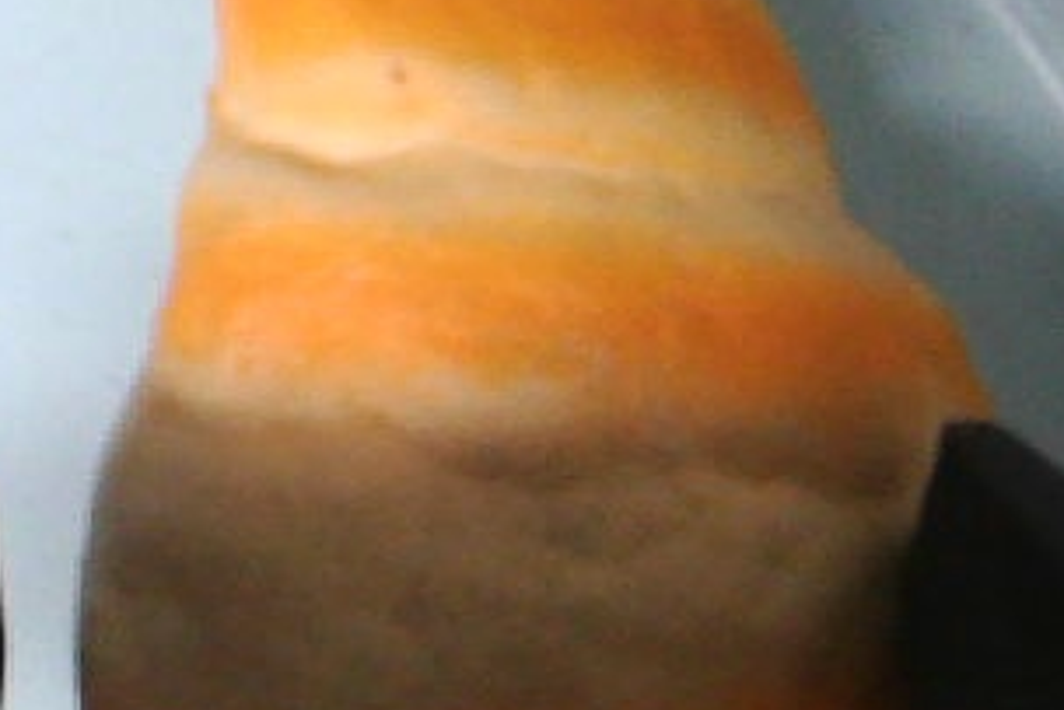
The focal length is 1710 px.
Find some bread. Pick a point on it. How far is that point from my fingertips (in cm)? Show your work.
Where the fingertips would meet: pixel (485, 568), depth ~ 11.7 cm
Bread: pixel (519, 456), depth ~ 10.6 cm
Ahead = object depth - fingertip depth = 10.6 - 11.7 = -1.1 cm
Right of the fingertips ~ 0.2 cm
Down from the fingertips ~ -1.0 cm
Distance = sqrt(ahead**2 + right**2 + down**2) = sqrt((-1.1)**2 + 0.2**2 + (-1.0)**2) = 1.5 cm
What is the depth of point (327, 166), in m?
0.117
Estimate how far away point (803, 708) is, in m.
0.108
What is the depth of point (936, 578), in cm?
11.0
